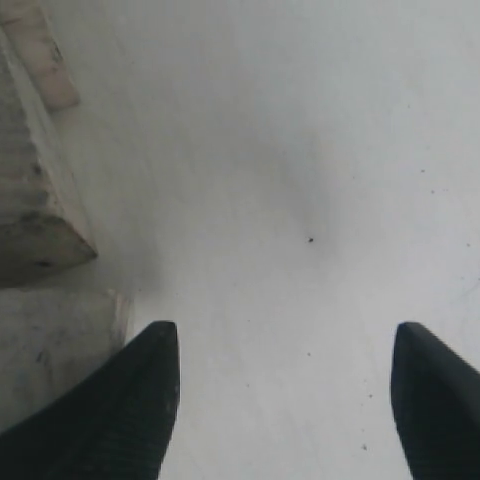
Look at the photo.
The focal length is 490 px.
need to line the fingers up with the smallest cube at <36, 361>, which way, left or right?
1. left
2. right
1. left
